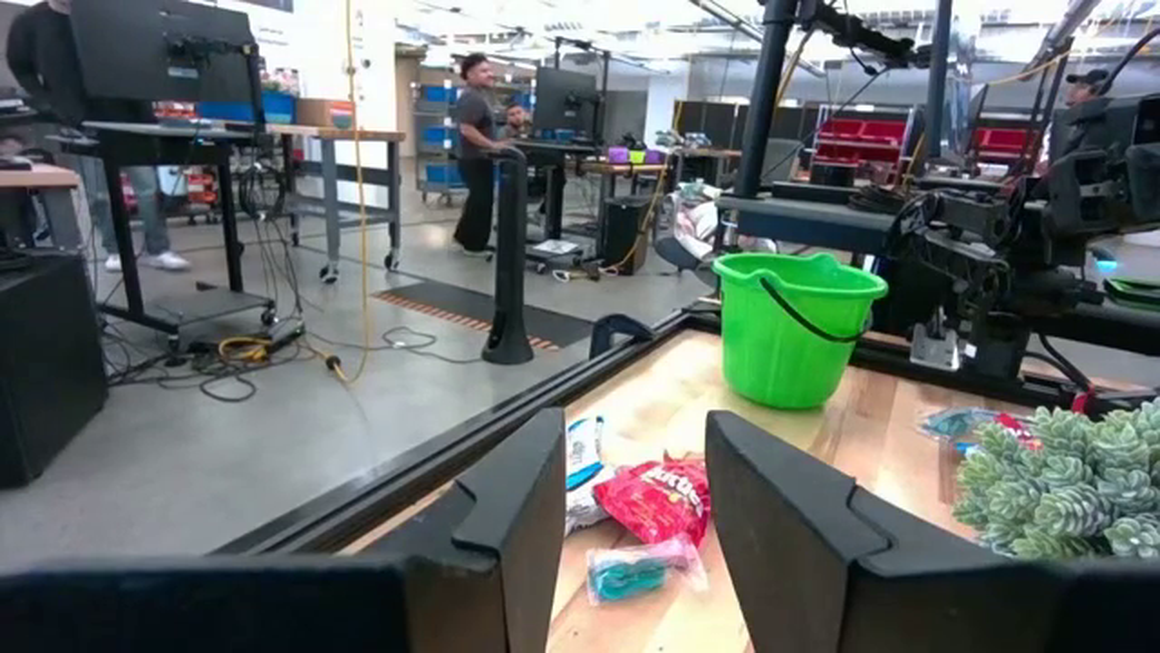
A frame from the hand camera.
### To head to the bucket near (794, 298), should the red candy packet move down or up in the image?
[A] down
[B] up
B

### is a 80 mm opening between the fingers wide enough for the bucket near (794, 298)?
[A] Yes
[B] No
B

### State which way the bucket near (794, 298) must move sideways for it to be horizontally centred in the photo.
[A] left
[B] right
A

